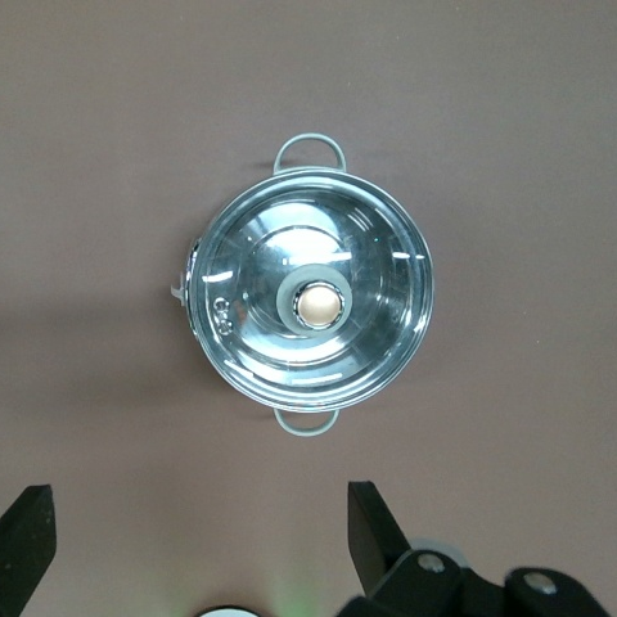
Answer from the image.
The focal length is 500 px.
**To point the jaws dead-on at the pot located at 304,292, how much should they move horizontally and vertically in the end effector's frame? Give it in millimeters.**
74 millimeters to the right, then 44 millimeters up.

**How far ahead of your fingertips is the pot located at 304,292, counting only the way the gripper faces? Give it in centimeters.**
28 centimeters.

